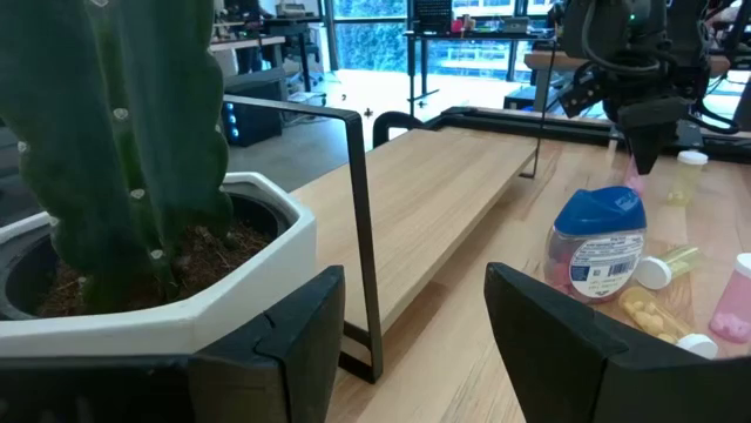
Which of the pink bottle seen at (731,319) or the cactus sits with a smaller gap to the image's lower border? the pink bottle
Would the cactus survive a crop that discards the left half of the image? no
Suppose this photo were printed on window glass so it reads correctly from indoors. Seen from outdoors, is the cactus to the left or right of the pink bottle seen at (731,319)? right
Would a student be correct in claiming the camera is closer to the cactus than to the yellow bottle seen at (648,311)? yes
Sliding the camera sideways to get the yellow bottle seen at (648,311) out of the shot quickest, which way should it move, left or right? left
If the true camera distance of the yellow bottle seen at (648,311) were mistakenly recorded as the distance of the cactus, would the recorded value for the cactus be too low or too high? too high
